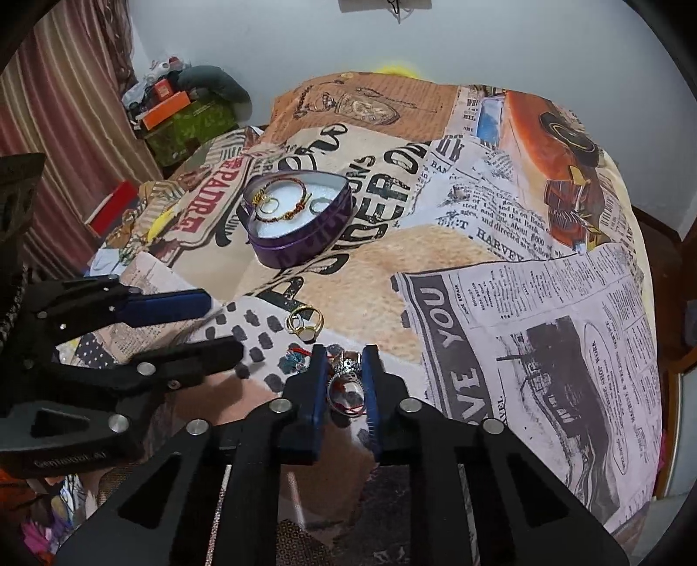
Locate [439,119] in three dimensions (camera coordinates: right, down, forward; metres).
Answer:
(0.209, -0.354, 0.457)

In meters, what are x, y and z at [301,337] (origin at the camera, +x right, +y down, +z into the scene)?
(-0.021, 0.027, 0.145)

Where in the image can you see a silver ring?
[346, 388]

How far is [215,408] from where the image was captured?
4.63 inches

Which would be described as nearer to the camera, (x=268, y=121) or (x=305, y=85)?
(x=305, y=85)

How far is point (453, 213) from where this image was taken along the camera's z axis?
0.198m

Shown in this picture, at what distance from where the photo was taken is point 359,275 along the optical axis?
0.164 metres

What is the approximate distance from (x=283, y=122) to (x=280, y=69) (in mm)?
1094

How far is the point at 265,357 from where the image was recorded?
0.138 m

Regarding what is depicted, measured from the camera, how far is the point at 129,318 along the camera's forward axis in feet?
0.370

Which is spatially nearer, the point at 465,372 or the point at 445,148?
the point at 465,372

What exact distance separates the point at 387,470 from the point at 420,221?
177 millimetres

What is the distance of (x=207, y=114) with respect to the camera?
1209mm

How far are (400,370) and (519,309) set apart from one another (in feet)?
0.352

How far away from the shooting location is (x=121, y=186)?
839mm

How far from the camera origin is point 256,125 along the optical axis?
147.6 centimetres

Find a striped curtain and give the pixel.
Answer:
[57,131]

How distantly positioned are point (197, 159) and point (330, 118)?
82.5cm

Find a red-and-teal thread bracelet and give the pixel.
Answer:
[292, 362]

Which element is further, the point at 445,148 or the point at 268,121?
the point at 268,121
